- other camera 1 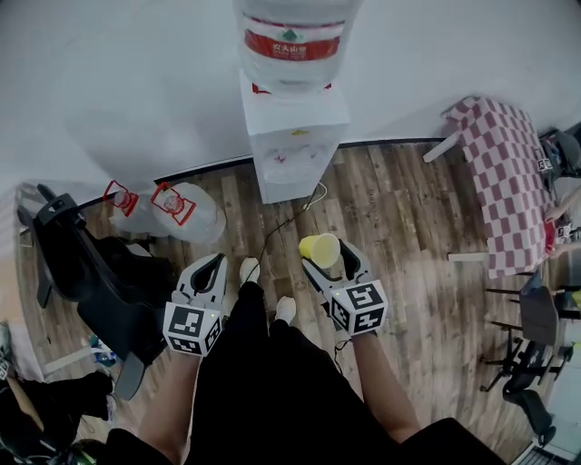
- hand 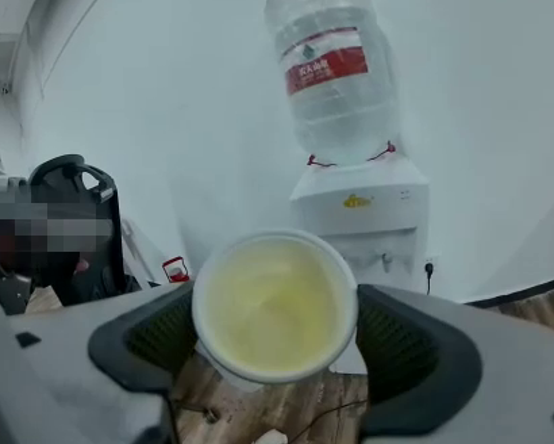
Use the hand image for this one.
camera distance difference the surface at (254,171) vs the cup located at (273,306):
0.640 m
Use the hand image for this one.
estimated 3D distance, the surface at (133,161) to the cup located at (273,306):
1.254 m
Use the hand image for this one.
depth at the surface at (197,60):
0.586 m
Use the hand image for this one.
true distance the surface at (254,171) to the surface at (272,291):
0.685 m
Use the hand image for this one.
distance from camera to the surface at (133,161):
0.989 m
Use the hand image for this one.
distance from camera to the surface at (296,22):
0.281 m
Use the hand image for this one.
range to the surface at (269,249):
0.115 m
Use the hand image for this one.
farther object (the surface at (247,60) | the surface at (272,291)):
The surface at (247,60)
